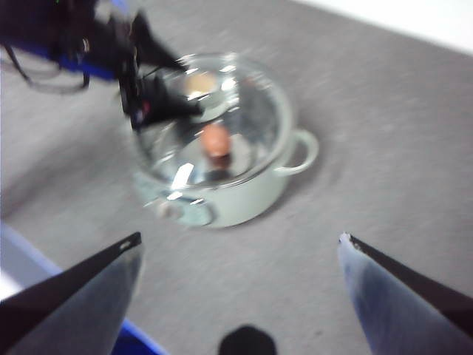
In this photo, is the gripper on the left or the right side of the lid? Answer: right
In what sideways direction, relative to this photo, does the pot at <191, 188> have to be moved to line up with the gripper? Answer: right
